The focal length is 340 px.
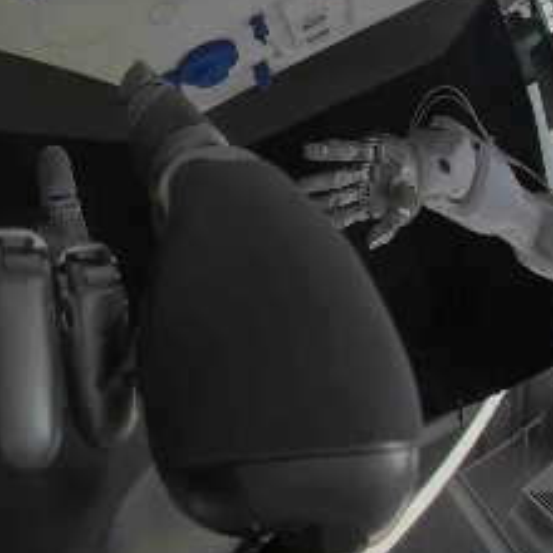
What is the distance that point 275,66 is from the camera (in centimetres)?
40.6

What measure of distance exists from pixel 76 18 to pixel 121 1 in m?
0.033

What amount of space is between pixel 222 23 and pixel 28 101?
0.621 ft

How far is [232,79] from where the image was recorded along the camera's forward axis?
389mm

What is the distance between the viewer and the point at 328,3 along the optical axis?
288mm

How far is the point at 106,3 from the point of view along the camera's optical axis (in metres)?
0.168

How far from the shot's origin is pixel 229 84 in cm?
40.6

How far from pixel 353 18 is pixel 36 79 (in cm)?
33.4

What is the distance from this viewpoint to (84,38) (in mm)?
188

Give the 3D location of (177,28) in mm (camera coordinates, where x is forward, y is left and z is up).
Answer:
(236, 71, 162)

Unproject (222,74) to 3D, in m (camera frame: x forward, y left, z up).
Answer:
(0.316, 0.047, 0.164)

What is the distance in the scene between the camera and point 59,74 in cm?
21.3

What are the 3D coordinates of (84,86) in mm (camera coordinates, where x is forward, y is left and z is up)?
(251, 170, 141)

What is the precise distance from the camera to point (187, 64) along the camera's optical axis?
0.286m

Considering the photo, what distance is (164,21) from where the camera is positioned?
0.218 metres
